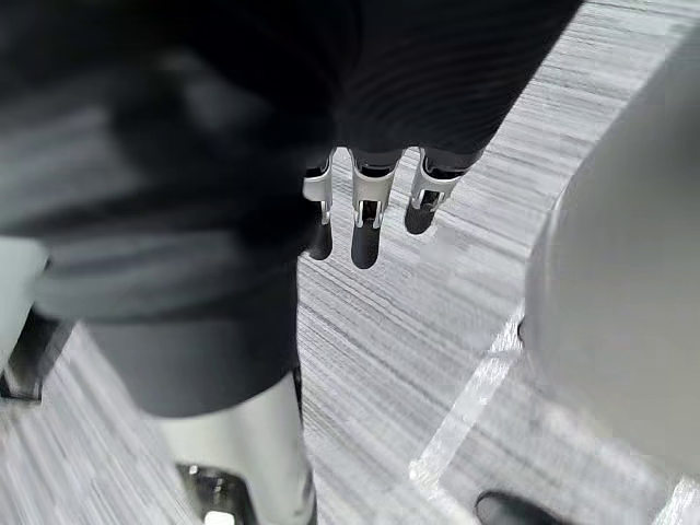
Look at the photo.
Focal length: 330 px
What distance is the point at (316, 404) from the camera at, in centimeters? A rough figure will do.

61 centimeters

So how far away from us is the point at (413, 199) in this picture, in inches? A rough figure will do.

6 inches

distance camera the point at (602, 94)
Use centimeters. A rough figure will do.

51 centimeters

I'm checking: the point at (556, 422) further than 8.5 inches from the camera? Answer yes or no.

Yes

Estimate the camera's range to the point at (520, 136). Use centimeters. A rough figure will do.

55 centimeters

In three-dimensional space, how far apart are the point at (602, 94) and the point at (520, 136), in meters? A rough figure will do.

0.13 meters

